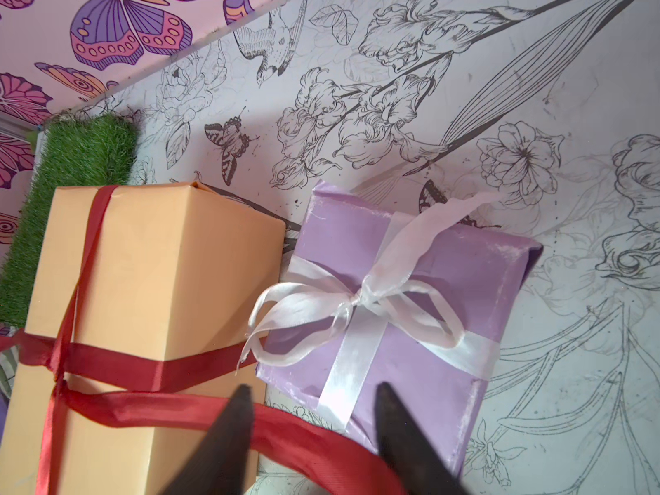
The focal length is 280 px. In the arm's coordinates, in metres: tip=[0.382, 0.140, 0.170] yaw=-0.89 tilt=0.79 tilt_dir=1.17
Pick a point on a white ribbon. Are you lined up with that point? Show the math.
White ribbon: pixel (312, 296)
Spot straight below the gripper: (371, 360)
Gap right in the image: about -0.034 m
Gap up in the image: about 0.036 m
Image right, in the arm's axes = (cos(yaw), sin(yaw)) = (cos(-0.89), sin(-0.89)) = (0.629, -0.777)
Image up, in the arm's axes = (-sin(yaw), cos(yaw)) = (0.777, 0.629)
Move = gap right * image right + gap up * image up = -0.034 * (0.629, -0.777) + 0.036 * (0.777, 0.629) = (0.007, 0.049) m
Goal = tip + move = (0.382, 0.140) + (0.007, 0.049) = (0.389, 0.189) m
Length of the move = sqrt(0.007^2 + 0.049^2) = 0.049 m
Lined up (within 0.02 m)? 0.049 >= 0.02, so no
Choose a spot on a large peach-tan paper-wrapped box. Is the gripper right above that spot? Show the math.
Large peach-tan paper-wrapped box: pixel (188, 255)
Spot straight below the gripper: (371, 360)
Gap right in the image: about -0.109 m
Gap up in the image: about 0.060 m
Image right, in the arm's axes = (cos(yaw), sin(yaw)) = (cos(-0.89), sin(-0.89)) = (0.629, -0.777)
Image up, in the arm's axes = (-sin(yaw), cos(yaw)) = (0.777, 0.629)
Move = gap right * image right + gap up * image up = -0.109 * (0.629, -0.777) + 0.060 * (0.777, 0.629) = (-0.022, 0.122) m
Goal = tip + move = (0.382, 0.140) + (-0.022, 0.122) = (0.360, 0.262) m
Length of the move = sqrt((-0.022)^2 + 0.122^2) = 0.124 m
Lined up (within 0.02 m)? 0.124 >= 0.02, so no
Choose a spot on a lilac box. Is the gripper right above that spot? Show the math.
Lilac box: pixel (477, 263)
Spot straight below the gripper: (371, 360)
Gap right in the image: about 0.060 m
Gap up in the image: about 0.050 m
Image right, in the arm's axes = (cos(yaw), sin(yaw)) = (cos(-0.89), sin(-0.89)) = (0.629, -0.777)
Image up, in the arm's axes = (-sin(yaw), cos(yaw)) = (0.777, 0.629)
Move = gap right * image right + gap up * image up = 0.060 * (0.629, -0.777) + 0.050 * (0.777, 0.629) = (0.077, -0.015) m
Goal = tip + move = (0.382, 0.140) + (0.077, -0.015) = (0.459, 0.125) m
Length of the move = sqrt(0.077^2 + (-0.015)^2) = 0.078 m
Lined up (within 0.02 m)? 0.078 >= 0.02, so no
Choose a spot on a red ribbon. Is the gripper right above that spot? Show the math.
Red ribbon: pixel (94, 363)
Spot straight below the gripper: (371, 360)
Gap right in the image: about -0.180 m
Gap up in the image: about -0.008 m
Image right, in the arm's axes = (cos(yaw), sin(yaw)) = (cos(-0.89), sin(-0.89)) = (0.629, -0.777)
Image up, in the arm's axes = (-sin(yaw), cos(yaw)) = (0.777, 0.629)
Move = gap right * image right + gap up * image up = -0.180 * (0.629, -0.777) + (-0.008) * (0.777, 0.629) = (-0.119, 0.135) m
Goal = tip + move = (0.382, 0.140) + (-0.119, 0.135) = (0.263, 0.275) m
Length of the move = sqrt((-0.119)^2 + 0.135^2) = 0.180 m
Lined up (within 0.02 m)? 0.180 >= 0.02, so no
